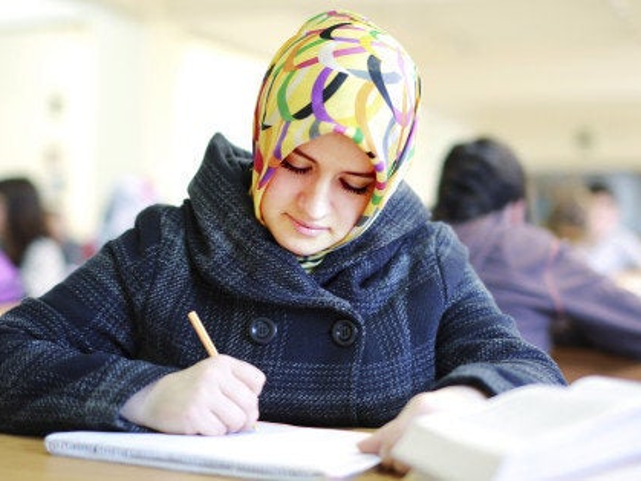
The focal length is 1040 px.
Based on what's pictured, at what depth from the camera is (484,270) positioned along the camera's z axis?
243cm

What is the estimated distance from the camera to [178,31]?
8.16 m

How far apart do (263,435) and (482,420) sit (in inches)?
11.4

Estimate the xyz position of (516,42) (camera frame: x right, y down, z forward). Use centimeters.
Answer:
(185, -187, 981)

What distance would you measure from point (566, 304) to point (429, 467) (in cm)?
174

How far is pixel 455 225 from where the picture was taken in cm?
255

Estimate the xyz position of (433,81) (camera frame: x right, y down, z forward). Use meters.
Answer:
(1.28, -1.79, 11.71)

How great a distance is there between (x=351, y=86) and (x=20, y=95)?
8593mm

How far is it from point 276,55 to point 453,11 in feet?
24.3

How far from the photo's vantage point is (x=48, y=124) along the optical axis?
30.8ft

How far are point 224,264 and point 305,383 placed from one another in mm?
159

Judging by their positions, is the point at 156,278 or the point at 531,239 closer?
the point at 156,278

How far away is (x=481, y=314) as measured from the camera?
3.89 feet

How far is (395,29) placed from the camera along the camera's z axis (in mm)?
9252

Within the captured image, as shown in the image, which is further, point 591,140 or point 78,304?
point 591,140

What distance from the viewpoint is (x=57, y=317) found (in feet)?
3.72

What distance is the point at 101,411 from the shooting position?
100 cm

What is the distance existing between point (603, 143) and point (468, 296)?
14673 millimetres

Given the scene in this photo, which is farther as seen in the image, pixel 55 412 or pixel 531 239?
pixel 531 239

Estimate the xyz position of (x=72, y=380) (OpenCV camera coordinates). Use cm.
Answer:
(-25, 14, 103)

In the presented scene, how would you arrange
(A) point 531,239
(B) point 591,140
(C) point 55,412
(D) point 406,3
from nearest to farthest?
(C) point 55,412, (A) point 531,239, (D) point 406,3, (B) point 591,140

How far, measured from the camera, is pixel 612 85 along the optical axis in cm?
1106

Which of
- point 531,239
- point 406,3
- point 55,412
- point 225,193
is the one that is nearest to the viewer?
point 55,412
